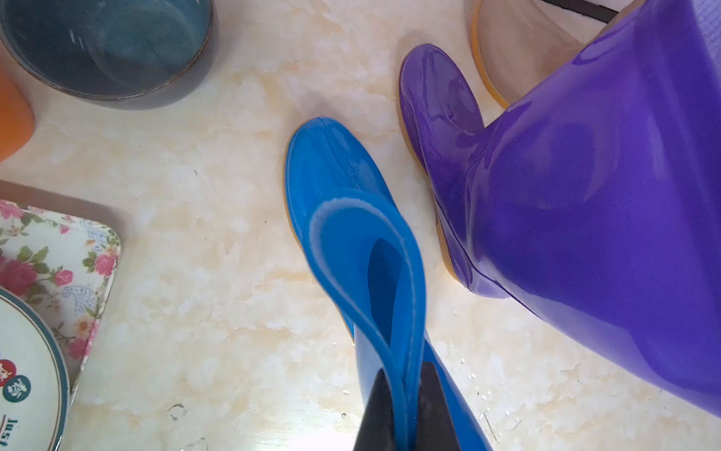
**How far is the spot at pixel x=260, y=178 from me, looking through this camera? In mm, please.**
331 mm

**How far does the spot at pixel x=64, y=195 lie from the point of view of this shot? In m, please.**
0.315 m

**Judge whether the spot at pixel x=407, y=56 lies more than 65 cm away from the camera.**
Nope

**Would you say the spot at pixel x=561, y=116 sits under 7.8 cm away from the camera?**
Nope

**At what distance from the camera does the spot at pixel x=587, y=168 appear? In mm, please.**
128 mm

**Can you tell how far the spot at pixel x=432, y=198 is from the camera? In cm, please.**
34.9 cm

